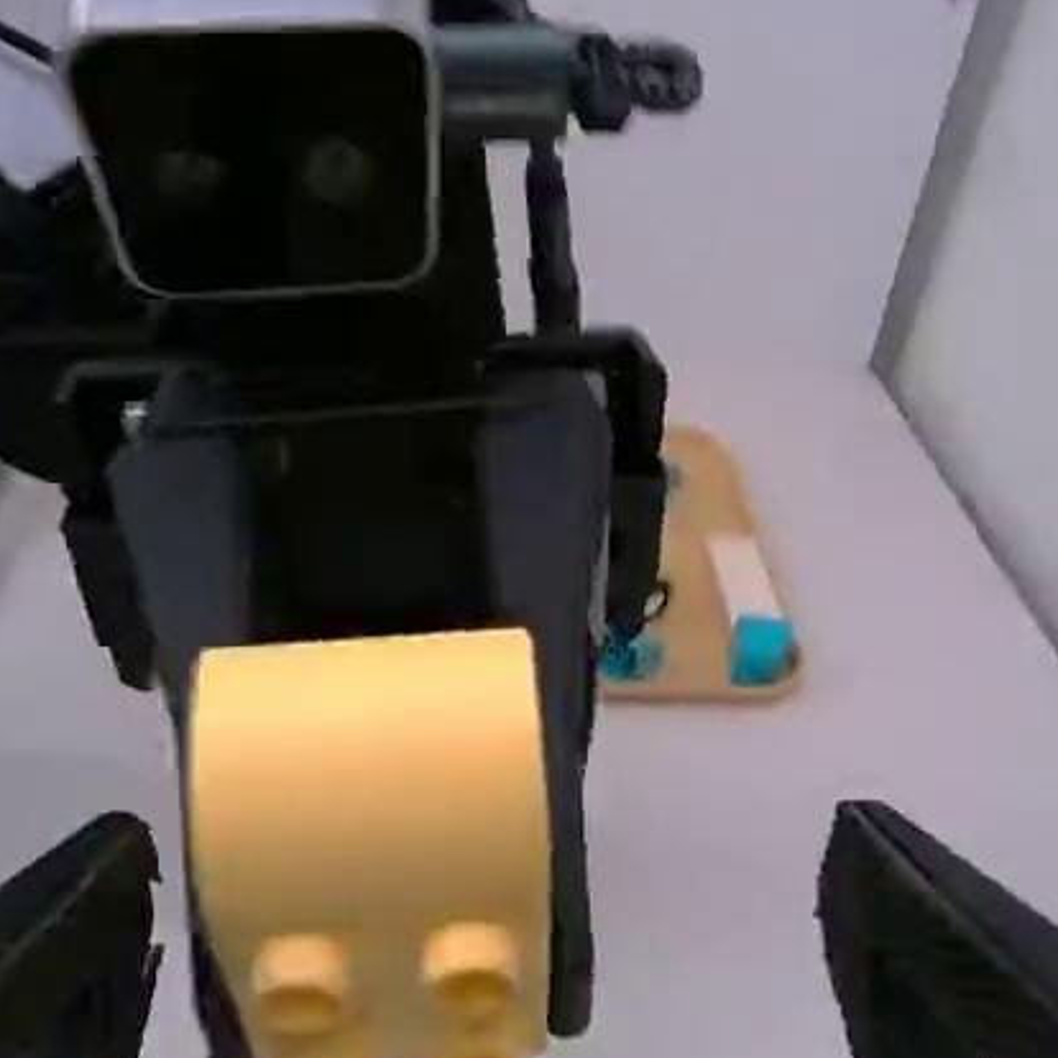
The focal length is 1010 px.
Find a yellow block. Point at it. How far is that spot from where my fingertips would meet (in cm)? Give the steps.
Where the fingertips would meet: at (496, 862), depth: about 9.5 cm
Yellow block: at (369, 796), depth: about 8.6 cm
Forward = object depth - fingertip depth = 8.6 - 9.5 = -0.9 cm
Right of the fingertips: about -1.1 cm
Down from the fingertips: about -0.9 cm
Straight-line distance = sqrt(forward^2 + right^2 + down^2) = sqrt((-0.9)^2 + (-1.1)^2 + (-0.9)^2) = 1.7 cm
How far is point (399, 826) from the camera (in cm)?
8.6
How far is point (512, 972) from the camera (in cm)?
8.9
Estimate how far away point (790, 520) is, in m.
0.694
